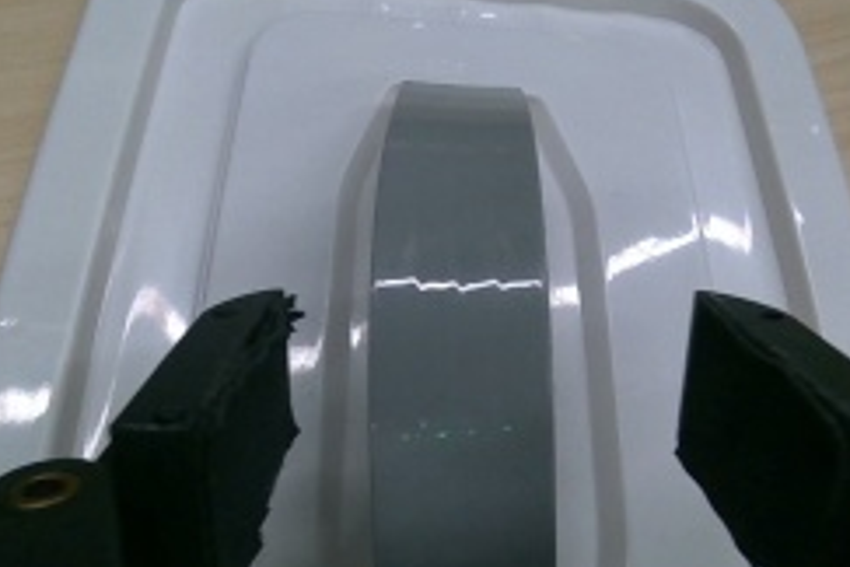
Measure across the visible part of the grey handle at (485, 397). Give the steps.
Actual size ≈ 2.3 cm
Opposite edges: (369, 397), (550, 397)
Size in the image = 550 − 369 = 181 px
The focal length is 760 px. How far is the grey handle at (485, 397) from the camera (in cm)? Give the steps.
Depth = focal length × actual size / size in the image = 760 × 2.3 / 181 = 9.7 cm
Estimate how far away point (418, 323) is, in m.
0.099
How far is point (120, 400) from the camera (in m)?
0.136
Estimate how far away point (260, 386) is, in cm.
8.4
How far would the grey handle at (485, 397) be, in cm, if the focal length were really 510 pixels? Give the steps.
Depth = focal length × actual size / size in the image = 510 × 2.3 / 181 = 6.5 cm
